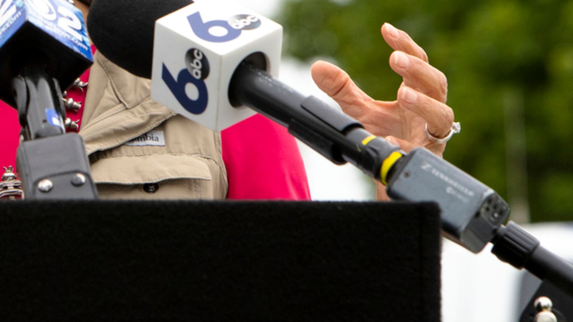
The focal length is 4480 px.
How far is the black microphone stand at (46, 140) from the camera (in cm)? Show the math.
Edge pixels: (27, 66), (61, 199)
Physical span ~ 8.7 cm
Apparent span = sqrt((61 - 27)**2 + (199 - 66)**2) = 137 px
Distance = focal length * physical span / apparent span = 4480 * 8.7 / 137 = 284.5 cm
